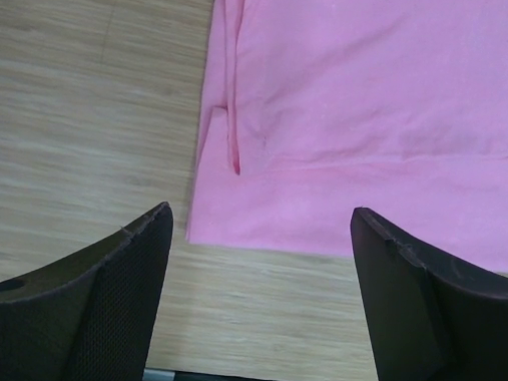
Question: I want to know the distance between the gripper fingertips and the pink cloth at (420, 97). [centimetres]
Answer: 20.3

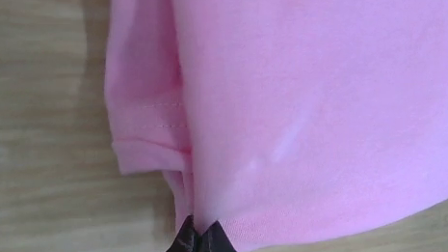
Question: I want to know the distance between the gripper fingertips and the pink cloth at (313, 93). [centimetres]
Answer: 6.9

